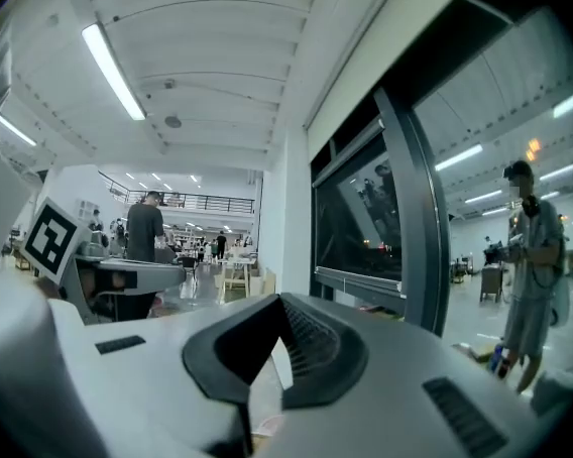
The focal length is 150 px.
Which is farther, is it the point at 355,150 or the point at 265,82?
the point at 265,82

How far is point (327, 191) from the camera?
1.186 metres

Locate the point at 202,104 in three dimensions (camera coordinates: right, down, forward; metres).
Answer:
(-0.984, -1.455, 1.315)

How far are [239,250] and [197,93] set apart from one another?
236.1cm

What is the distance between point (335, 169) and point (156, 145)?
8.870 feet

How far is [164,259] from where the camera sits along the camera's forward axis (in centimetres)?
259.3

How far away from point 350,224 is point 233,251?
6.675ft

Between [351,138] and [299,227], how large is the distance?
31.32 inches

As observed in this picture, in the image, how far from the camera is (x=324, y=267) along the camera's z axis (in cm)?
111.6

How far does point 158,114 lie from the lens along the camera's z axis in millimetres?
1304

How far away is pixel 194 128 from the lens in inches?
66.82

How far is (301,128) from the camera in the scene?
1.443 metres

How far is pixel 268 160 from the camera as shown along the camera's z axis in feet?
7.973

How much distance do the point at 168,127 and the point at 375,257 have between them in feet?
9.222

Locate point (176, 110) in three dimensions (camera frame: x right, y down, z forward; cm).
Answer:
(-137.5, -146.8, 131.8)

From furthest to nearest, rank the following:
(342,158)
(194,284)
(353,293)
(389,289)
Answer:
(194,284), (342,158), (353,293), (389,289)

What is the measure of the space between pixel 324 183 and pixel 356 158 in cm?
41.1

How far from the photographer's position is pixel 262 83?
115.1cm

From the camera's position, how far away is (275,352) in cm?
127.0

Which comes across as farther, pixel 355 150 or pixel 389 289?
pixel 355 150

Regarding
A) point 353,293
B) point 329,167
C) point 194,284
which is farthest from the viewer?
point 194,284

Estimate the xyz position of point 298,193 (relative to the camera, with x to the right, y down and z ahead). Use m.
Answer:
(0.106, -0.322, 1.338)

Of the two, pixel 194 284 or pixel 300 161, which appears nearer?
pixel 300 161
